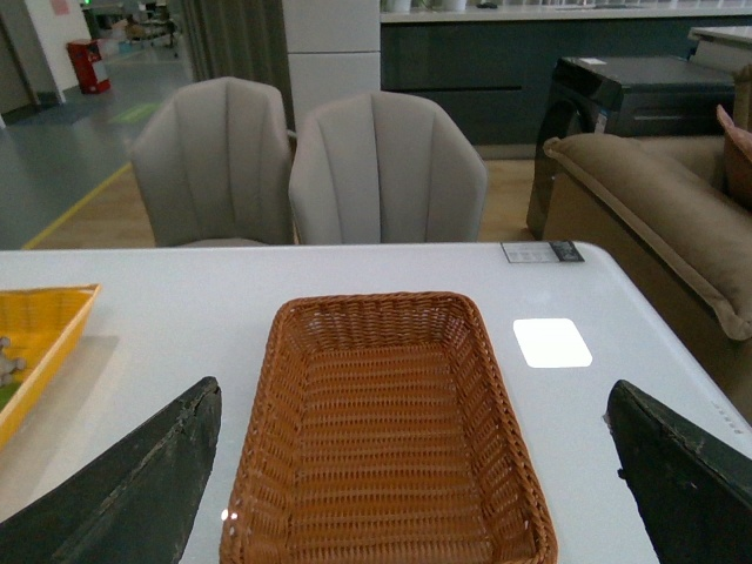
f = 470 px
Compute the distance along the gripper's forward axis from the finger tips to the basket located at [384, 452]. ~0.24 meters
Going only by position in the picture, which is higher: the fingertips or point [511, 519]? the fingertips
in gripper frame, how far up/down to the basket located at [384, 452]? 0.30 meters down
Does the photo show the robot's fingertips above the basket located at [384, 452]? yes
